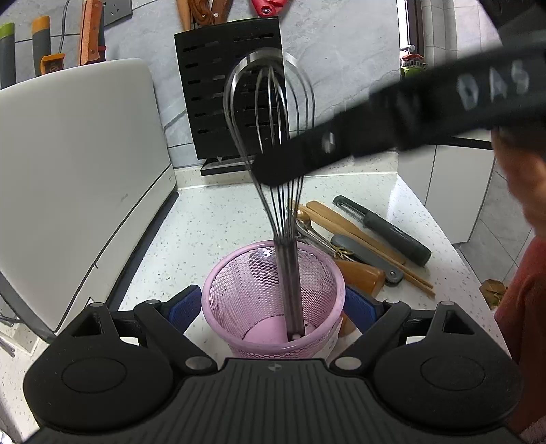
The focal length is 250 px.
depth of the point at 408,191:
0.404 metres
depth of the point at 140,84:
0.313 metres
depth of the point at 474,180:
0.989 metres
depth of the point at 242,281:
0.180 metres
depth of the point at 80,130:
0.199 metres
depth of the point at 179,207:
0.432 metres
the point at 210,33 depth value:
0.286 metres
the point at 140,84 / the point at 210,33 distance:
0.134 metres
